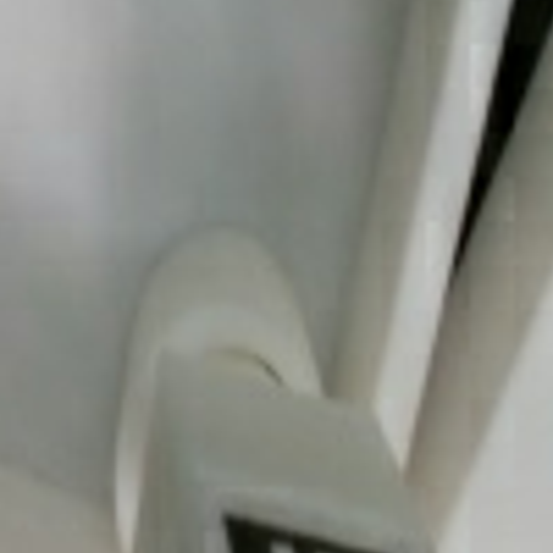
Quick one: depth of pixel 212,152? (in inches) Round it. 6 in
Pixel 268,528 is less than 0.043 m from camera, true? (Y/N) N
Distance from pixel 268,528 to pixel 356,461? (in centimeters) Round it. 2 cm
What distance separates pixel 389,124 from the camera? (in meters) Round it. 0.15 m
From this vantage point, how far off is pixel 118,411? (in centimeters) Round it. 15 cm
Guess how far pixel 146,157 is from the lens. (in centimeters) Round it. 15 cm
